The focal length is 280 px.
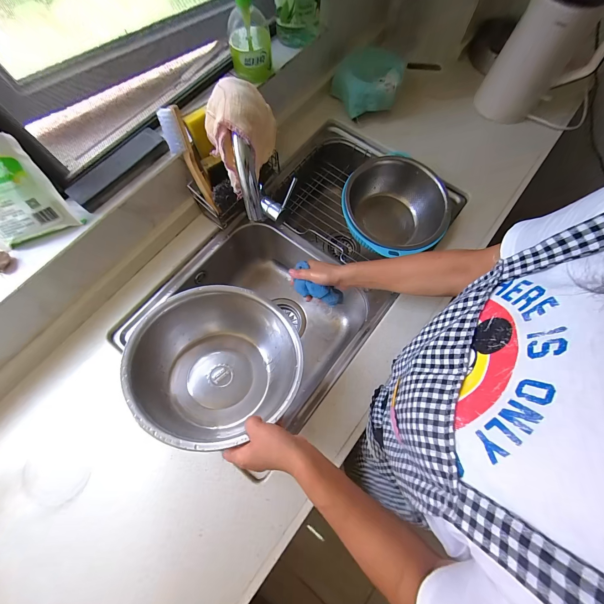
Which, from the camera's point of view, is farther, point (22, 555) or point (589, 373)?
point (22, 555)

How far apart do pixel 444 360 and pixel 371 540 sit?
215 mm

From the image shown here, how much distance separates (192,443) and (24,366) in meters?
0.43

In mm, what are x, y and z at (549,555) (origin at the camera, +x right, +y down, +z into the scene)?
(130, 133, 146)

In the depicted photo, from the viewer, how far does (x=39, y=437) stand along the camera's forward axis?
1.687 ft

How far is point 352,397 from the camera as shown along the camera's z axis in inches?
21.00

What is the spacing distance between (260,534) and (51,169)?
70.5 centimetres

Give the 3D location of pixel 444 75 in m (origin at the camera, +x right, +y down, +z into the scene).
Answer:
(0.372, -0.592, 0.726)

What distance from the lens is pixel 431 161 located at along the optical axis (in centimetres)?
84.8

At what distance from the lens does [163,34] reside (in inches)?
20.29

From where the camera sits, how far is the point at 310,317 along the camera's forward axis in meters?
0.79

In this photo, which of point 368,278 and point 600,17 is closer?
point 368,278

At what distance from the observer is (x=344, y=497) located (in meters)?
0.33

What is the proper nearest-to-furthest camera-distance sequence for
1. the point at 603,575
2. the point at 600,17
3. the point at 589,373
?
the point at 603,575, the point at 589,373, the point at 600,17

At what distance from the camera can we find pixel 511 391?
0.20m

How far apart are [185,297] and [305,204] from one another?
44.2 cm

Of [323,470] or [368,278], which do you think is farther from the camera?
[368,278]

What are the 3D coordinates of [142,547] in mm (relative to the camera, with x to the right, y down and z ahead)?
(-268, 412, 467)

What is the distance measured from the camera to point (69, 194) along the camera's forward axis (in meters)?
0.48

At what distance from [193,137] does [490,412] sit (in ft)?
2.01

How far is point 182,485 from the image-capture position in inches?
19.35

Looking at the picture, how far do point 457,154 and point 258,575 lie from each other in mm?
1098

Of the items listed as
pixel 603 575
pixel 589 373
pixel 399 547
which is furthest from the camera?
pixel 399 547
